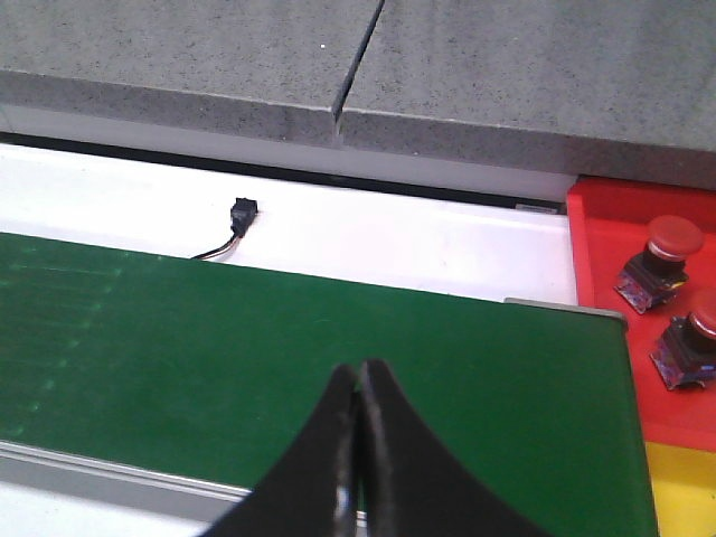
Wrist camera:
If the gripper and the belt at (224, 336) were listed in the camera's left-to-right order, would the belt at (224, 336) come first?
yes
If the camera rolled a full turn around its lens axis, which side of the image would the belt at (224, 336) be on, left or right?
left
